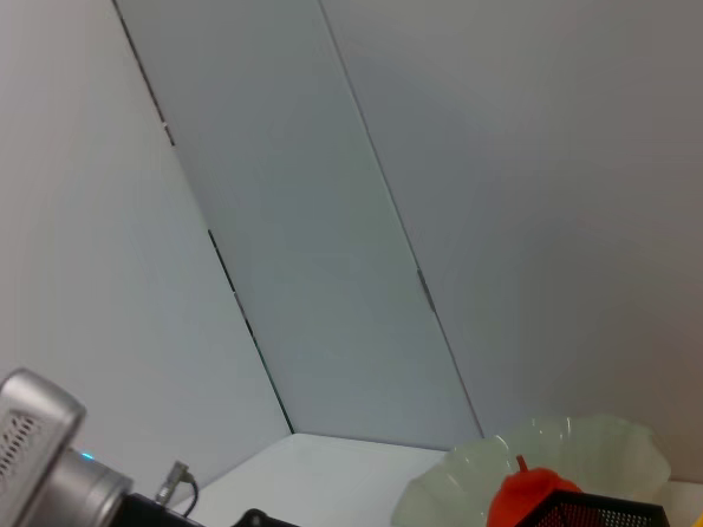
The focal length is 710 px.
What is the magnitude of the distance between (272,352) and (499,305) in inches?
18.20

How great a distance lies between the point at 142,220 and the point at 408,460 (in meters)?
0.481

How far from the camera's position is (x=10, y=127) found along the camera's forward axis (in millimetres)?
903

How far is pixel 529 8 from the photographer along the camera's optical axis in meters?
0.521

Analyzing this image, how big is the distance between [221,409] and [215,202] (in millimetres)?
295

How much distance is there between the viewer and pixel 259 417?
1056mm

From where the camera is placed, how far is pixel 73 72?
0.951 meters

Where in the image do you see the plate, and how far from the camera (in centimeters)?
(562, 448), 62.3 centimeters

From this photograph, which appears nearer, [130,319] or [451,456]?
[451,456]

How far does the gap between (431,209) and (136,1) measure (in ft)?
1.744

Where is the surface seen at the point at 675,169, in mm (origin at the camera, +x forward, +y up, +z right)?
(484, 63, 218)

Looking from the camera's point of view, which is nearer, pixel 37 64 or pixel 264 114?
pixel 264 114

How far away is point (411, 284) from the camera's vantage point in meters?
0.738

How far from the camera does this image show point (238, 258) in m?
1.002

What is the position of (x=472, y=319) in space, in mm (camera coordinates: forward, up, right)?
(688, -54, 116)

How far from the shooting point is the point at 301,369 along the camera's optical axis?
3.229 feet

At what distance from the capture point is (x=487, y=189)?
0.613 m
